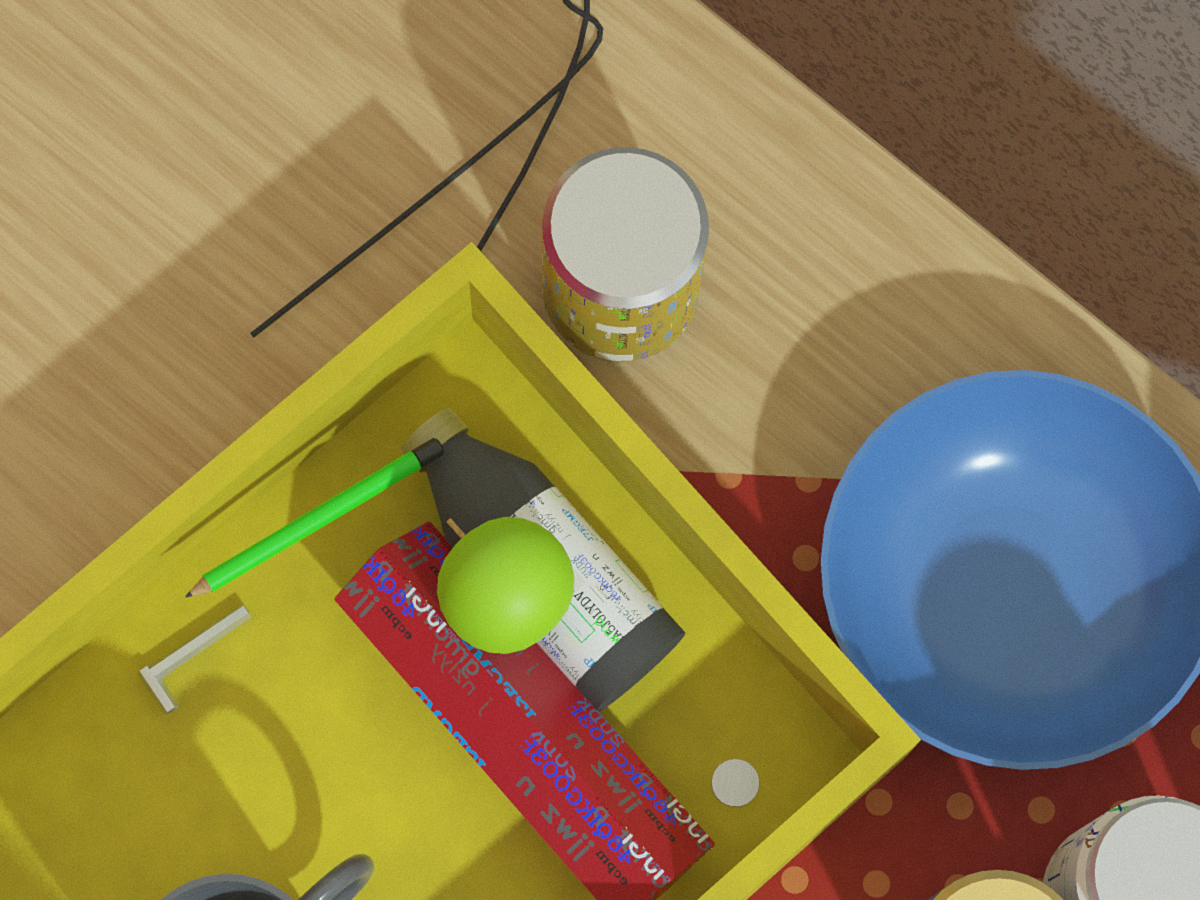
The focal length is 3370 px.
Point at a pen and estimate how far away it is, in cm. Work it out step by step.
Position in the image: (318, 517)
Endpoints: (185, 596), (441, 444)
Size in pixels = √((441 − 185)² + (596 − 444)²) = 298 px
True size ≈ 13.4 cm
Depth = focal length × true size / size in pixels = 3370 × 13.4 / 298 = 151.5 cm
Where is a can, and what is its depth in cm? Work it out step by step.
Position in the image: (623, 253)
Endpoints: (542, 254), (705, 254)
Size in pixels = 705 − 542 = 163 px
True size ≈ 7.2 cm
Depth = focal length × true size / size in pixels = 3370 × 7.2 / 163 = 148.9 cm
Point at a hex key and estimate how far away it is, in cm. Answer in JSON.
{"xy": [185, 654], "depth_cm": 154.4}
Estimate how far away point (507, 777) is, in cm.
150.0
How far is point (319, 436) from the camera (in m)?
1.551
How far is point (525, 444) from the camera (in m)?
1.573
